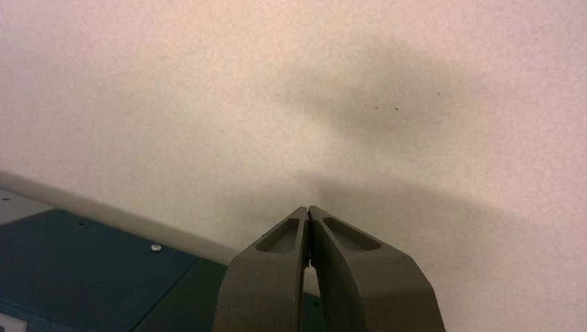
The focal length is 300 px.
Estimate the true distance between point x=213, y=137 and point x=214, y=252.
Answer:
75 mm
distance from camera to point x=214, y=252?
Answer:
194 mm
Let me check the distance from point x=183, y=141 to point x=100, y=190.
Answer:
69 mm
